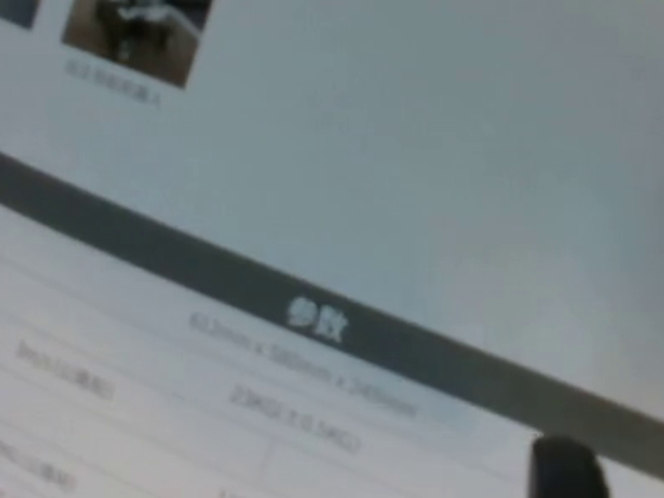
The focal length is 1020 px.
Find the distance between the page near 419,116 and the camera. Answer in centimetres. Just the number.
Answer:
15.7
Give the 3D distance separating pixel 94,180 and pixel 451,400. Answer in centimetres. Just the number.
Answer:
7.1
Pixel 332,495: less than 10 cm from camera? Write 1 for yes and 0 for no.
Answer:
0
